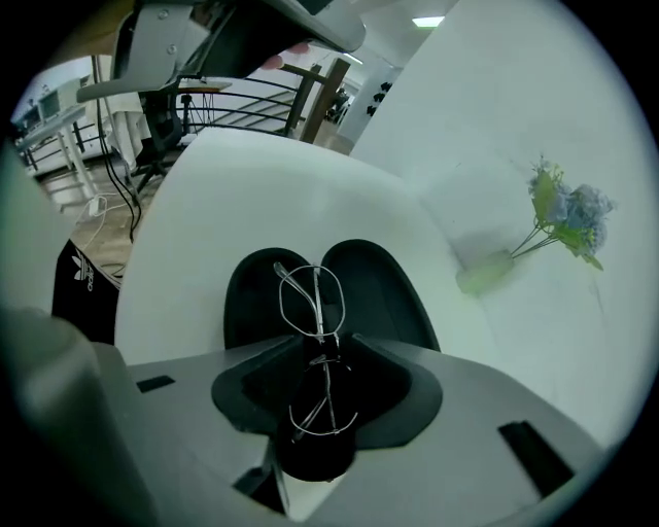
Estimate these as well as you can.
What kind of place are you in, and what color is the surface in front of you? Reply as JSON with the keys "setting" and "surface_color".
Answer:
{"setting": "indoor room", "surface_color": "white"}
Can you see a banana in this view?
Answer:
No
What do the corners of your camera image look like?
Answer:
Dark, with a rounded fisheye-style border
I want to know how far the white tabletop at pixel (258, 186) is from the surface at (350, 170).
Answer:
9.0 inches
